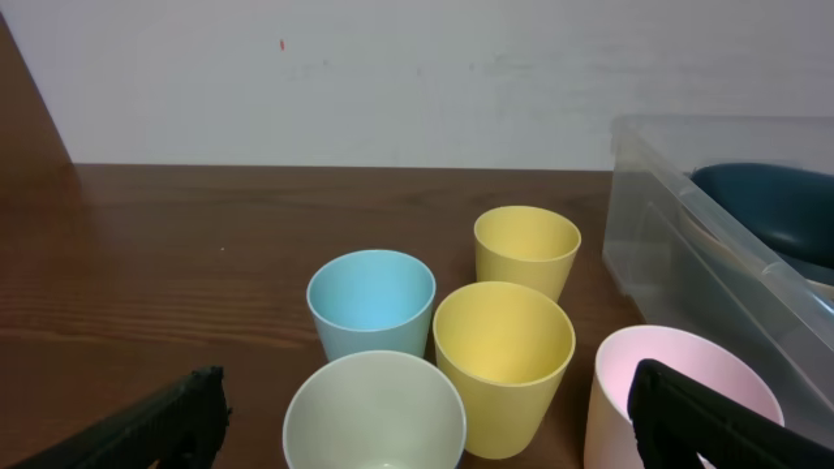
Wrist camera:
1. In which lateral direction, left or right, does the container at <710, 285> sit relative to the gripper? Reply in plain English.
Should be right.
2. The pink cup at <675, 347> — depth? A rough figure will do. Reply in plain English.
Looks like 0.22 m.
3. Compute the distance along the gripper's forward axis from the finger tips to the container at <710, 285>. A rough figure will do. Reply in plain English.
0.14 m.
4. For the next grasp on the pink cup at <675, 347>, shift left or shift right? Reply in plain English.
right
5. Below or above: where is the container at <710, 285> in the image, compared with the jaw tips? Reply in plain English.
In the image, the container at <710, 285> is above the jaw tips.
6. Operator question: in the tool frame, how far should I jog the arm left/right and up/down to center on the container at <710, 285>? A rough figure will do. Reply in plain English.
Move 0.17 m to the right and 0.06 m down.
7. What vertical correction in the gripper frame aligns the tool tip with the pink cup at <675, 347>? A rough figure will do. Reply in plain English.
The TCP, moving up or down in the gripper frame to center on the pink cup at <675, 347>, needs to go 0.08 m down.
